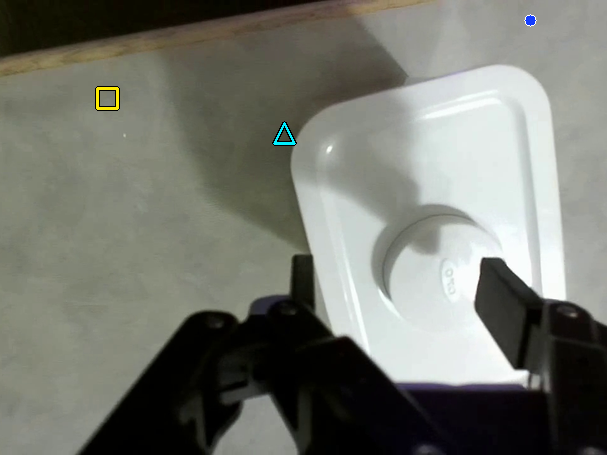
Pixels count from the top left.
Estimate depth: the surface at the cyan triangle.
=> Approximately 13.6 inches
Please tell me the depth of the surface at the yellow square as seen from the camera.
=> Approximately 13.2 inches
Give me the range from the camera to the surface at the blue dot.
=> Approximately 12.6 inches
